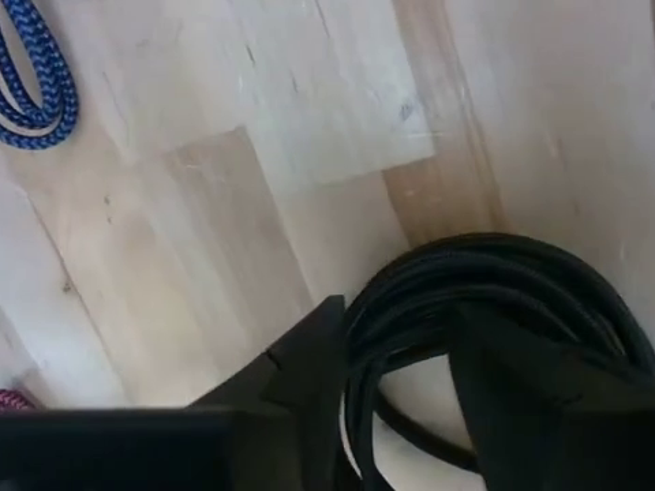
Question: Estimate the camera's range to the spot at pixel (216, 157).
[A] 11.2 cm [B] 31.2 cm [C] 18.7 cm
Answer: A

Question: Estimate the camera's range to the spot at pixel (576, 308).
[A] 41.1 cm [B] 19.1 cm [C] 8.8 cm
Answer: C

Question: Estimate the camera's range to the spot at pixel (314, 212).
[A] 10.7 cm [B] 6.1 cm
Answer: A

